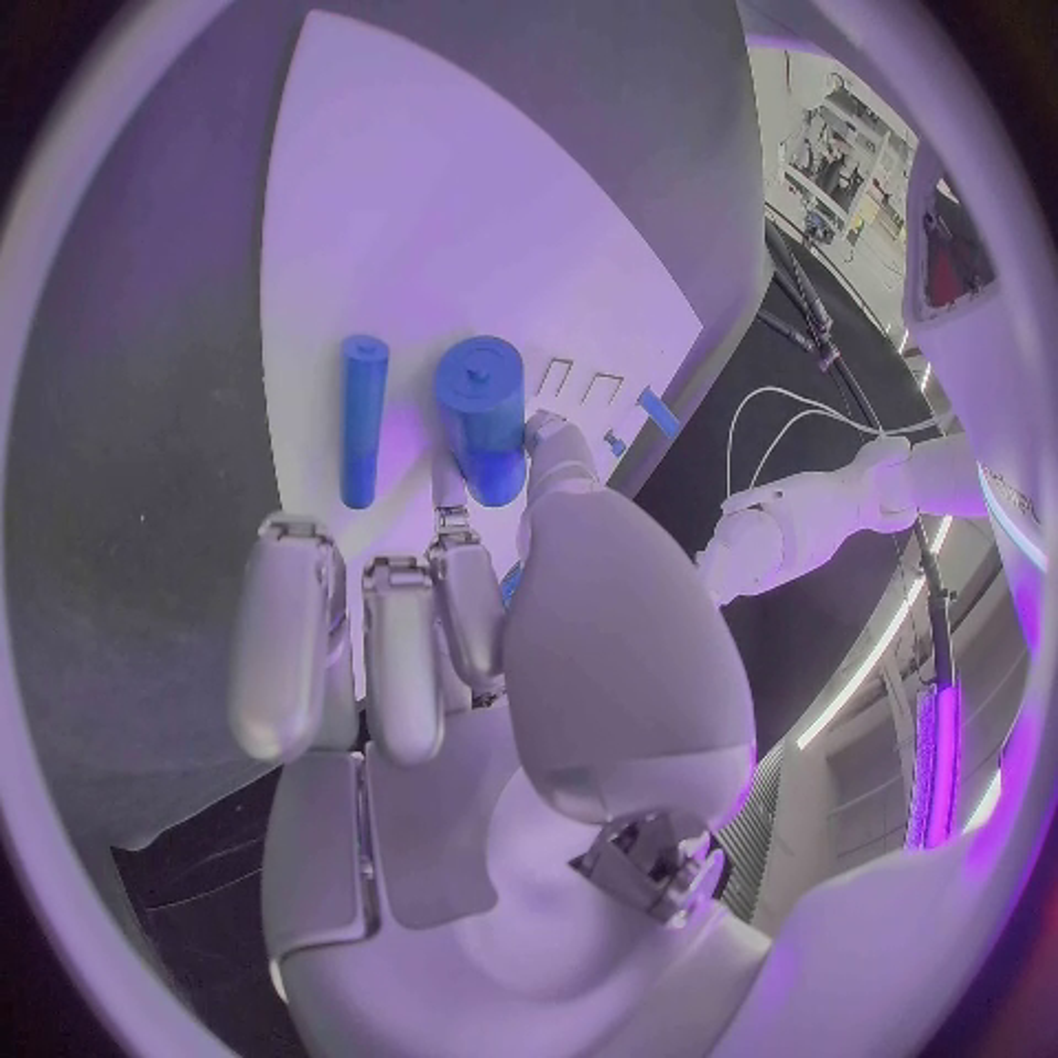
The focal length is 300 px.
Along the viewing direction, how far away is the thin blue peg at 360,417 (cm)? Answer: 8.0
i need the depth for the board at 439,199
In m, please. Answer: 0.065
